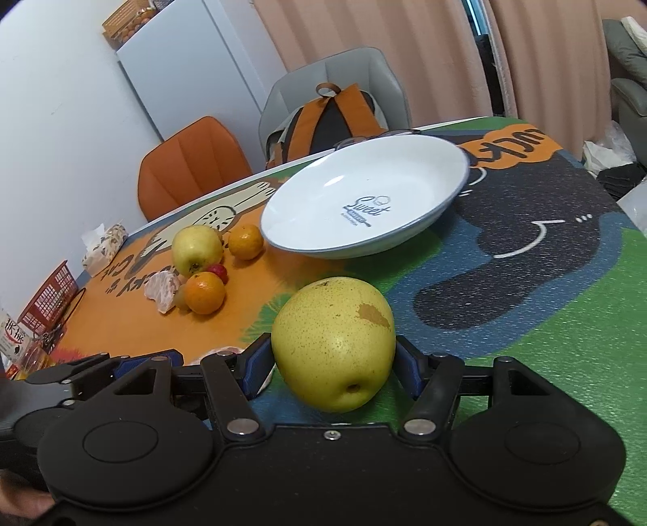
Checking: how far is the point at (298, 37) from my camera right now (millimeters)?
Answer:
1171
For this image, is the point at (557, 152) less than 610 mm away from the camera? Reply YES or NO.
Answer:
YES
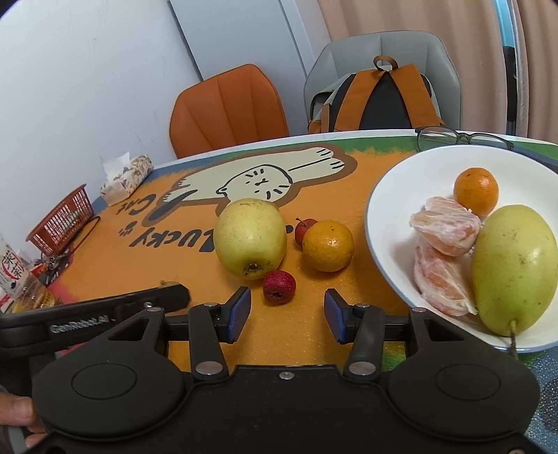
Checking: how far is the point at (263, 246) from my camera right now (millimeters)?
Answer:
186
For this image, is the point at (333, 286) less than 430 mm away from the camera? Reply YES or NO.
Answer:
YES
